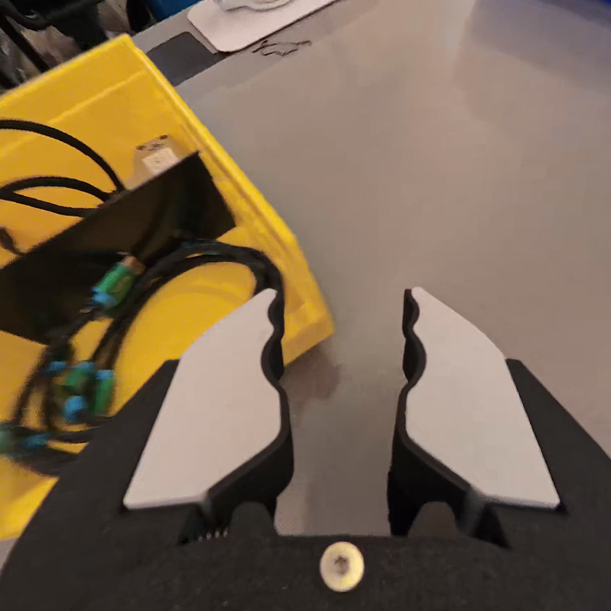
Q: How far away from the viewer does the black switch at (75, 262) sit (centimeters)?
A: About 27.8 centimeters.
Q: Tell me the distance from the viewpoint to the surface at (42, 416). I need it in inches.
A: About 9.6 inches.
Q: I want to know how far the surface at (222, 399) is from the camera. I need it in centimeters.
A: About 8.2 centimeters.
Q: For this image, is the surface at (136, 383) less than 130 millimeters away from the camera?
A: No.
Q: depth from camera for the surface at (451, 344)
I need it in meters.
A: About 0.092 meters.
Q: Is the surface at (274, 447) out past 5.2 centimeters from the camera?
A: Yes.
